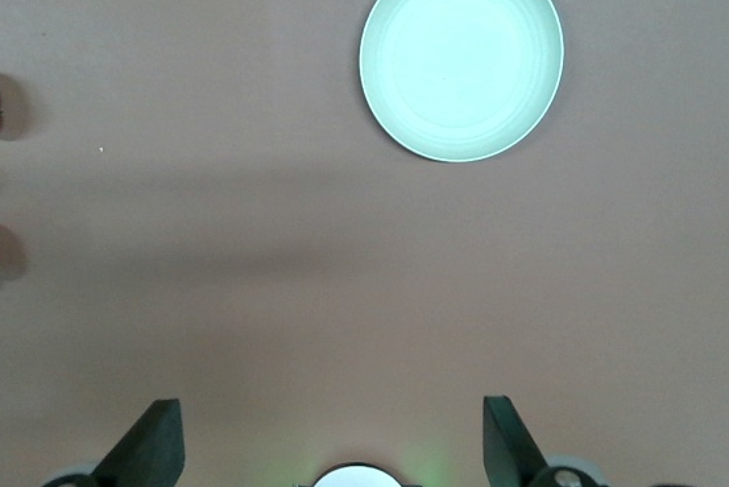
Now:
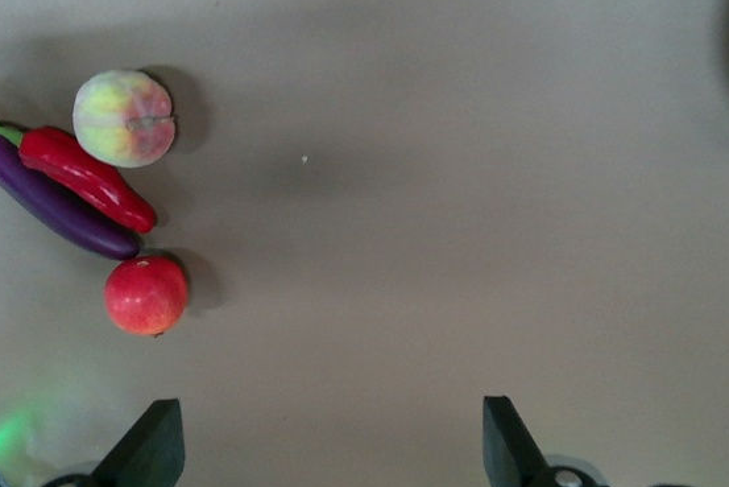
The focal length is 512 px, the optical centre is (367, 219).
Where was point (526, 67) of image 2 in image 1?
[248, 93]
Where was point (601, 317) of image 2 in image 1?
[313, 274]
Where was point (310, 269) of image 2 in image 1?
[101, 240]
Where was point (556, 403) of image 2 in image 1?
[292, 352]
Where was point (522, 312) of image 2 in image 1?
[260, 272]
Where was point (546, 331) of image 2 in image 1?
[278, 288]
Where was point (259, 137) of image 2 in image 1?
[66, 131]
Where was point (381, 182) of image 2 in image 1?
[156, 168]
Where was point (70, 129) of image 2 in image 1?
out of view
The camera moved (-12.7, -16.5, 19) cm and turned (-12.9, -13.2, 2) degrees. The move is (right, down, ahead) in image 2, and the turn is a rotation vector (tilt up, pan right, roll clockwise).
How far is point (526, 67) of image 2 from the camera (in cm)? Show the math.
Match in image 1: (248, 93)
Lens distortion: small
With the camera's turn undone = (248, 93) rotated by (12.9, 13.2, -2) degrees = (357, -31)
Parallax in x = 357 − 526 = -169 px
Pixels from centre = 357 − 367 = -10 px
Depth = (focal length × move right − pixels from centre × move ahead) / parallax = (512 × (-12.7) − (-10) × 19) / (-169) = (-6502.4 − (-190)) / (-169) = -6312.4 / (-169) = 37.4 cm
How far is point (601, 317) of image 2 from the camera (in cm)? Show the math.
Match in image 1: (313, 274)
Lens distortion: small
With the camera's turn undone = (313, 274) rotated by (12.9, 13.2, -2) degrees = (432, 158)
Parallax in x = 432 − 601 = -169 px
Pixels from centre = 432 − 367 = 65 px
Depth = (focal length × move right − pixels from centre × move ahead) / parallax = (512 × (-12.7) − 65 × 19) / (-169) = (-6502.4 − 1235) / (-169) = -7737.4 / (-169) = 45.8 cm
